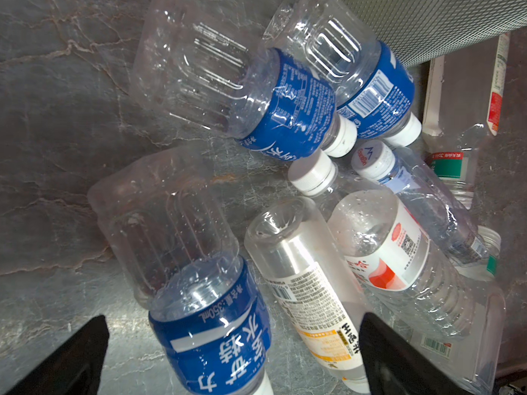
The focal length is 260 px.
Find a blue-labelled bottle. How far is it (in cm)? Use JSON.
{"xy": [164, 226], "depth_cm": 12.1}
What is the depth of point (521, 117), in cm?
44.3
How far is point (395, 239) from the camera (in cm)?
19.0
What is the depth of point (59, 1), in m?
0.157
